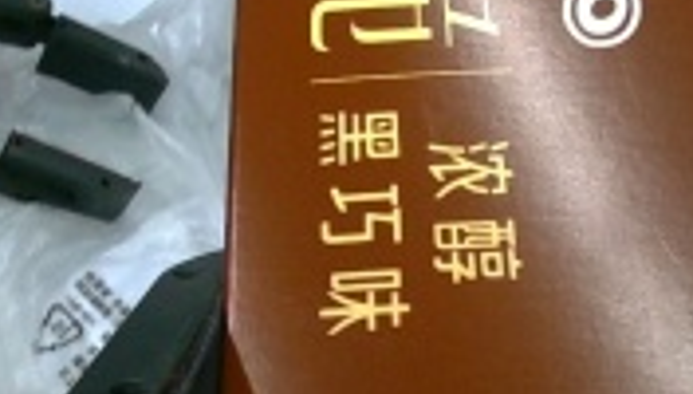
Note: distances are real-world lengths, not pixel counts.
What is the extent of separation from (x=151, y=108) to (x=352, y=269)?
0.754ft

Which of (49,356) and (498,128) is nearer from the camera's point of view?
(498,128)

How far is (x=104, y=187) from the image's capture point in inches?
10.65

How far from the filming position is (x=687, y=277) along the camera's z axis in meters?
0.08

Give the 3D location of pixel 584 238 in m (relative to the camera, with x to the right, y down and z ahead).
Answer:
(0.024, 0.004, 0.084)

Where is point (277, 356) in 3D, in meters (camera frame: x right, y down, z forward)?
(-0.007, 0.015, 0.082)

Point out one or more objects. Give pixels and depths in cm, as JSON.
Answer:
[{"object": "box", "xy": [505, 360], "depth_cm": 8.0}]

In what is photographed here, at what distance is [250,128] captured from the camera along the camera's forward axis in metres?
0.09

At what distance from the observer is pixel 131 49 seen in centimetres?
29.8

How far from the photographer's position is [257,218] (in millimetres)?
88

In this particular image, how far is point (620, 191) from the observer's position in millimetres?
86

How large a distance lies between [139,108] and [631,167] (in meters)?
0.23

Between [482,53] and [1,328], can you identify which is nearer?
[482,53]

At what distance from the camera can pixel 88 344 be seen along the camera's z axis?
258mm

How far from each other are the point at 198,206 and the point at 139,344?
0.20 meters

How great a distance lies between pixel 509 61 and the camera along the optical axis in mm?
93

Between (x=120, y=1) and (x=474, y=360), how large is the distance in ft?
1.01
